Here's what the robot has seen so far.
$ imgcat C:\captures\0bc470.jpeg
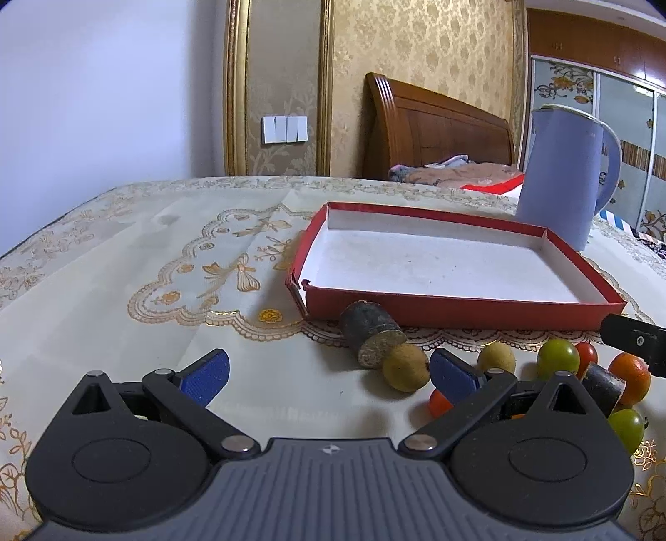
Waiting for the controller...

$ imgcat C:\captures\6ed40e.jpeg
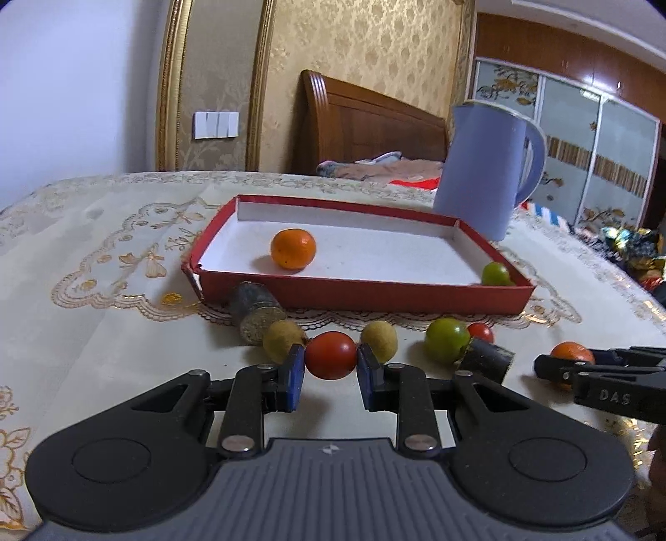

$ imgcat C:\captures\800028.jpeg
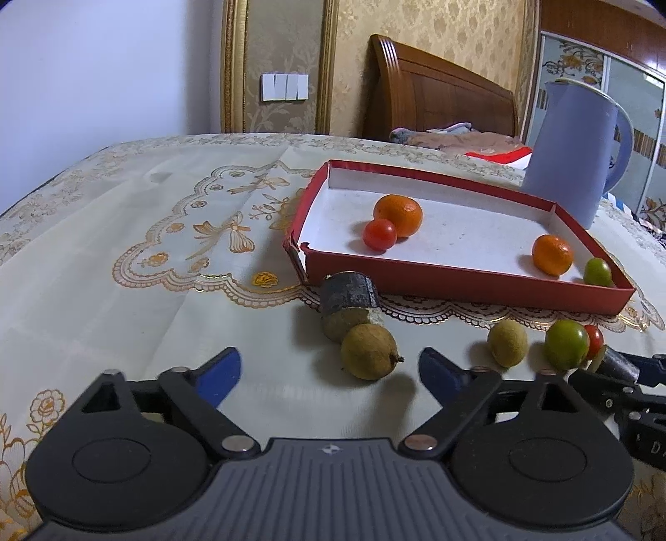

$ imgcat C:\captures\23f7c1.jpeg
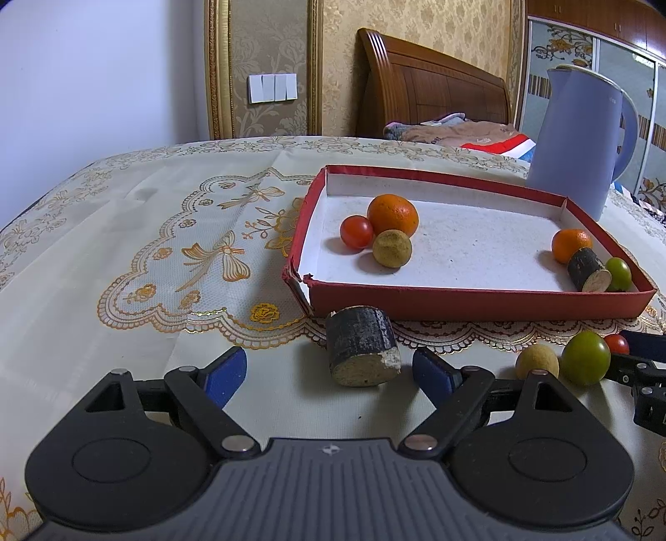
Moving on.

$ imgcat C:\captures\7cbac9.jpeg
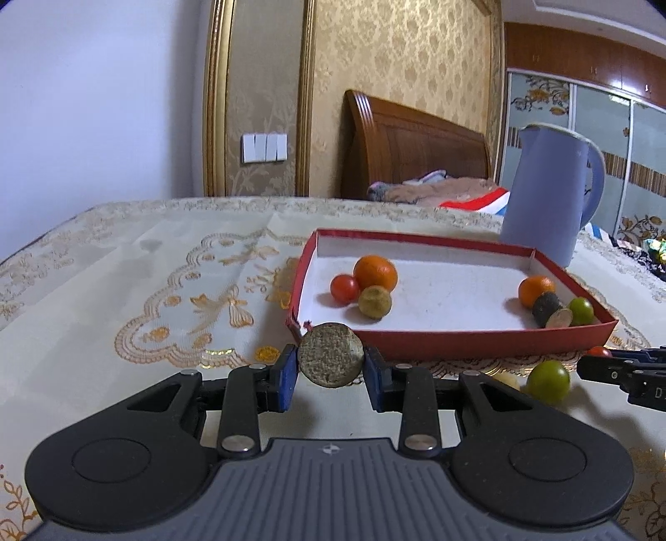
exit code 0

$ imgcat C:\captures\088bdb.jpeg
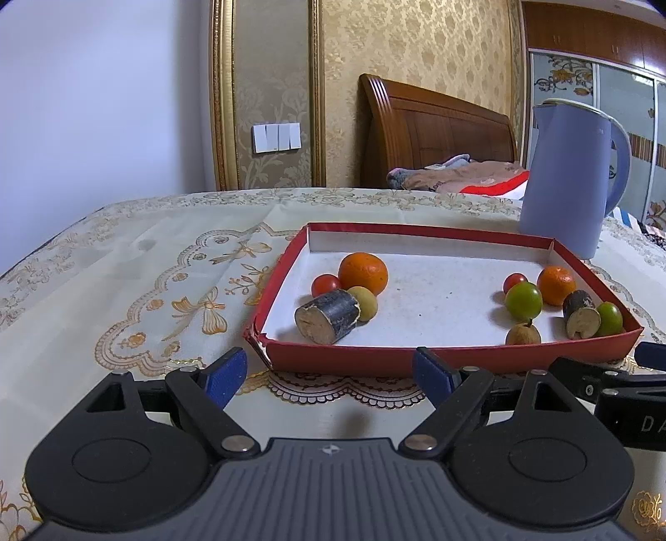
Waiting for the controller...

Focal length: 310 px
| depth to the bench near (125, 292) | 28.5 cm |
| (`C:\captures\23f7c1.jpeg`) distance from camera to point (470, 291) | 16.2 cm |
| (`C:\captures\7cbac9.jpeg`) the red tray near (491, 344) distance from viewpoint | 21.2 cm |
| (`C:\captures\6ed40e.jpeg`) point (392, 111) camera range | 165.8 cm |
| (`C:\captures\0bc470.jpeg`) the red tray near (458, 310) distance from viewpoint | 21.3 cm |
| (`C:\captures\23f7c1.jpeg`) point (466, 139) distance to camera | 109.8 cm |
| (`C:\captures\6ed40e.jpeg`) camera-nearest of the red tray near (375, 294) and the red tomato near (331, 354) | The red tomato |
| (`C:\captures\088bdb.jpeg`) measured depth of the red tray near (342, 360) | 18.2 cm |
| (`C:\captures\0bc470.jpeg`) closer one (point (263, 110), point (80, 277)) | Point (80, 277) |
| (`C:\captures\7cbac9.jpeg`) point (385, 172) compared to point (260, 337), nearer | Point (260, 337) |
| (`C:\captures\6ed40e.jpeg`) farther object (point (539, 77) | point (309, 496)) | Point (539, 77) |
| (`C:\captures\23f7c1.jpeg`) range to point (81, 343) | 15.8 cm |
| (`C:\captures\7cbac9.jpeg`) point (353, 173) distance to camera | 126.9 cm |
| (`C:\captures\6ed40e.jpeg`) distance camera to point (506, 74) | 262.8 cm |
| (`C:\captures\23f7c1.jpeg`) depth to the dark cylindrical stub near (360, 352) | 13.4 cm |
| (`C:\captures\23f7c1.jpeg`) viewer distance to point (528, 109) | 264.1 cm |
